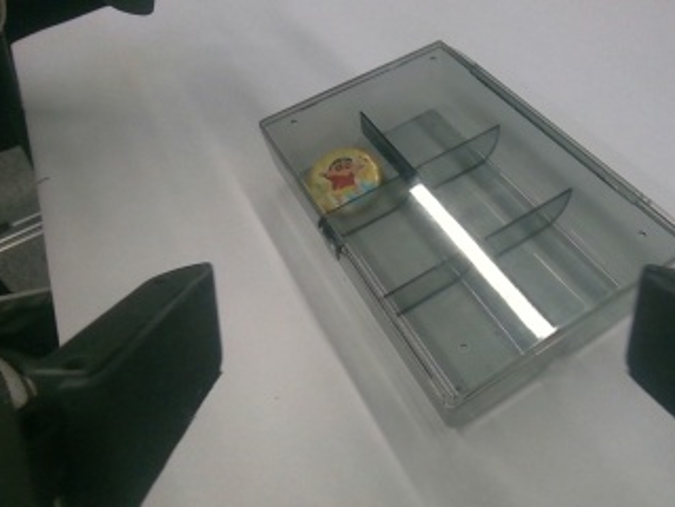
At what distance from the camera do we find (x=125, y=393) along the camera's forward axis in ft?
0.214

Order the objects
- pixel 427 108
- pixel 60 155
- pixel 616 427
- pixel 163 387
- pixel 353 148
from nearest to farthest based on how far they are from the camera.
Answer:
pixel 163 387 → pixel 616 427 → pixel 353 148 → pixel 427 108 → pixel 60 155

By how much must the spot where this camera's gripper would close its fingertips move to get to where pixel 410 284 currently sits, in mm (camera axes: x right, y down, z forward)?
(18, 9, 112)

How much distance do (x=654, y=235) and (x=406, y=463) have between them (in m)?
0.146

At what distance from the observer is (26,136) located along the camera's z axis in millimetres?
373

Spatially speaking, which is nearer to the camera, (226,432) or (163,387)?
(163,387)

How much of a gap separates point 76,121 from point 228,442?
28.2 centimetres

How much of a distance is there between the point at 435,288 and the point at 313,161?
0.378 ft

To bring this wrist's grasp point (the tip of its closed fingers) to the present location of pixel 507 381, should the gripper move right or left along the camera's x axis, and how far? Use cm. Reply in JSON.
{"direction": "right", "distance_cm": 4.6}

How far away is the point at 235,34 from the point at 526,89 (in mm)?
248

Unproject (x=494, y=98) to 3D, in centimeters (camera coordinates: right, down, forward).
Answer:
(8.8, -8.7, 25.0)

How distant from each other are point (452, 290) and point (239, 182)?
0.155 meters

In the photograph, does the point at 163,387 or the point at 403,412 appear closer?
the point at 163,387

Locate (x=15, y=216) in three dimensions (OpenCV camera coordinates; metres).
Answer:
(-0.850, -0.098, 1.280)

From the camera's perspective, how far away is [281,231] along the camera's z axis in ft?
0.899

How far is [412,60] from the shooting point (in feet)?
0.892

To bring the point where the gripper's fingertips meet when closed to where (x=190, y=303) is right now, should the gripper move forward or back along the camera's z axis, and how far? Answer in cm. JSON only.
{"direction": "back", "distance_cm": 2.9}

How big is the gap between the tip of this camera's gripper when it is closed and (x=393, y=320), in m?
0.073

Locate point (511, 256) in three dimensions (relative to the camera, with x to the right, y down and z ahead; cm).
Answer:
(9.3, 0.2, 23.7)

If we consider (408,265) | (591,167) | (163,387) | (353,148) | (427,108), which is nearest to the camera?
(163,387)

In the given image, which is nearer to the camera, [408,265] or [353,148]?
[408,265]

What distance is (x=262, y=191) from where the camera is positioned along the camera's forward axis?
0.294 metres

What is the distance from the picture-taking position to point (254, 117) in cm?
33.6

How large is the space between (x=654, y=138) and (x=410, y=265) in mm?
176

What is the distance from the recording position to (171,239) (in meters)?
0.284

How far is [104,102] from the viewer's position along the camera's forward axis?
14.66 inches

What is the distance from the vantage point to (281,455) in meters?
0.204
